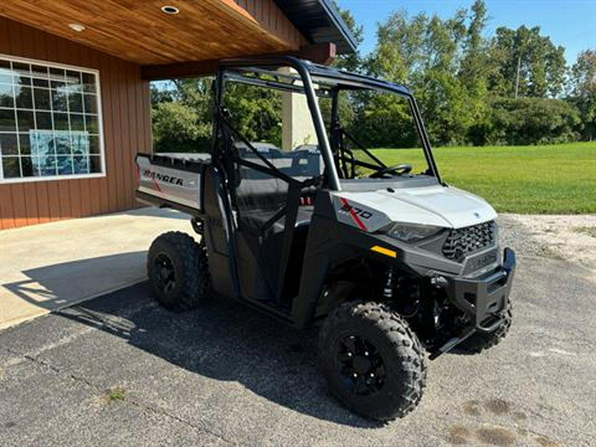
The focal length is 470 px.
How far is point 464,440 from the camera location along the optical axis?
2.38 metres

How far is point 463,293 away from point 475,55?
5922 cm

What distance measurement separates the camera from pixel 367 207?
2.45 metres

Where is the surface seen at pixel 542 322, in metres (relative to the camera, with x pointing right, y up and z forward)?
(2.03, -0.82, 3.91)

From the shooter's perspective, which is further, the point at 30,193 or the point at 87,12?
the point at 30,193

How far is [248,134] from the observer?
3.99 metres

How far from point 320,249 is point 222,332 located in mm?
1333

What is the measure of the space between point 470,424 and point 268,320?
175 cm

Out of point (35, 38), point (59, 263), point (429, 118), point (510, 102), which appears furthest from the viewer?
point (510, 102)

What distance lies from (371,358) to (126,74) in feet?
26.1

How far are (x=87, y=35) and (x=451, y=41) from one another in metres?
54.9

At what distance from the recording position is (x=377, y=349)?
2463mm

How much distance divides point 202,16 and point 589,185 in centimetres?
1150

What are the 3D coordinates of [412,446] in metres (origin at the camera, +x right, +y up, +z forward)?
(0.57, -1.10, 2.32)

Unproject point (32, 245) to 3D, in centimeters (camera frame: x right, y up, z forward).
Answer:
(-341, -28, 605)

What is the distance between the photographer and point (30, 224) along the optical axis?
7281mm

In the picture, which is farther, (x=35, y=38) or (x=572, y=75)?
(x=572, y=75)

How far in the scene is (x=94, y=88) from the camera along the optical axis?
823 cm

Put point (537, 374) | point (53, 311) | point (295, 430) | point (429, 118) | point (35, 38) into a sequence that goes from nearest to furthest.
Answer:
1. point (295, 430)
2. point (537, 374)
3. point (53, 311)
4. point (35, 38)
5. point (429, 118)

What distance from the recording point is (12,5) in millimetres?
6059

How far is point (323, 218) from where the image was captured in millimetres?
2607

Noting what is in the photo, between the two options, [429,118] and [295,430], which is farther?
[429,118]

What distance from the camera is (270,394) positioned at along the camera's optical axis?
2.75m
